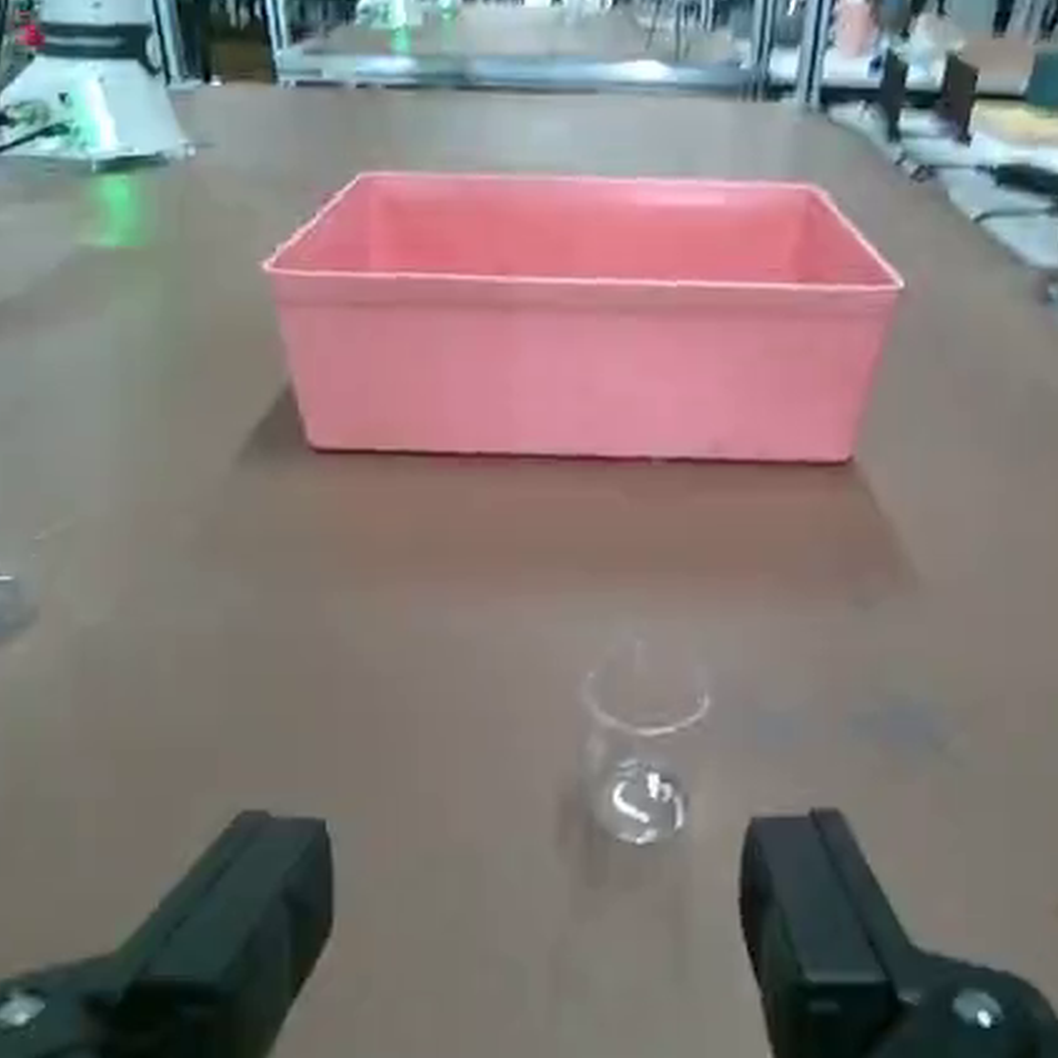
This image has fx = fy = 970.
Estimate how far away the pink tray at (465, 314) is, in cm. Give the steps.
Real size ≈ 30.4 cm
Edge pixels: (278, 309), (890, 324)
Size in pixels = sqrt((890 - 278)^2 + (324 - 309)^2) = 612 px
Depth = focal length * real size / size in pixels = 970 * 30.4 / 612 = 48.2 cm
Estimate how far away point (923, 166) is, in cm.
129.0
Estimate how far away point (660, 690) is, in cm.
36.8
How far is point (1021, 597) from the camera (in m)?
0.429
